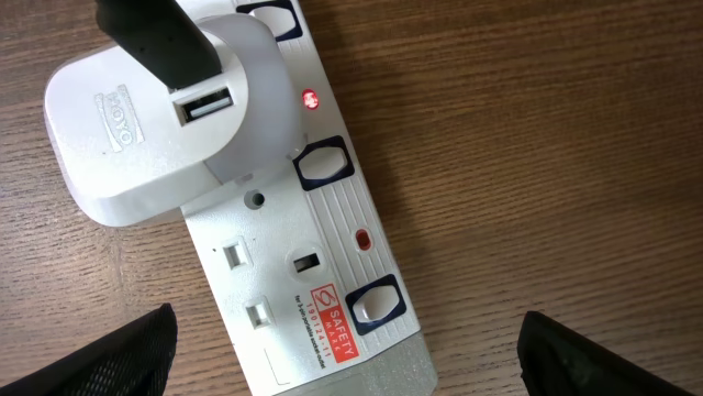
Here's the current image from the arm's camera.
> how far r the fingers from the red light at <311, 100>
(in inches) Tell me briefly.
Estimated at 2.9 in.
